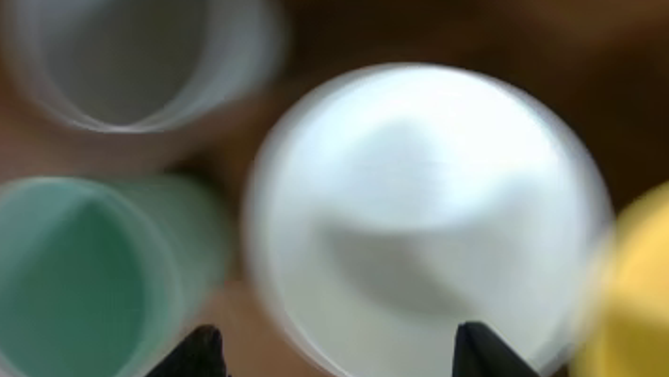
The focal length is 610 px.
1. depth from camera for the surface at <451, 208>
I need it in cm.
25.7cm
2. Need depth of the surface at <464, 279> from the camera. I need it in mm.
254mm
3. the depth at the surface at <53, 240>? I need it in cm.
24.8cm
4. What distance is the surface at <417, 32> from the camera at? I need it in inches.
9.9in
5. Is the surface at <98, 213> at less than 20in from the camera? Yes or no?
yes
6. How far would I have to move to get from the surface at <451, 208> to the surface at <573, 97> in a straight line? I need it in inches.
2.6in
